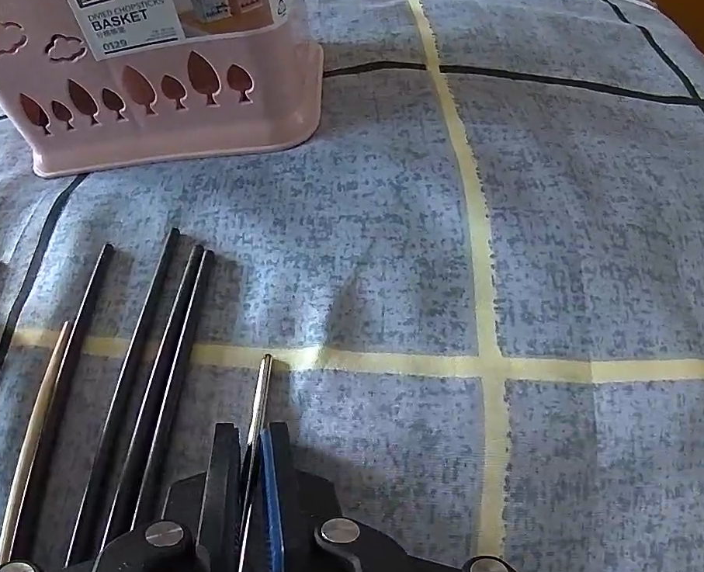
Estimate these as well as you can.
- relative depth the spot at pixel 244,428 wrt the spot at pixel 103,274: -1.3 inches
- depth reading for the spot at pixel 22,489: 4.4 inches
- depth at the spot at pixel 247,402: 5.1 inches
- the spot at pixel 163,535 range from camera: 2.5 inches
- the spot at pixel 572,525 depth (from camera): 4.2 inches
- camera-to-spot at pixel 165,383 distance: 5.3 inches
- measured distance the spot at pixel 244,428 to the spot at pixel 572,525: 3.8 inches
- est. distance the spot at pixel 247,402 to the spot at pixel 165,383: 1.1 inches
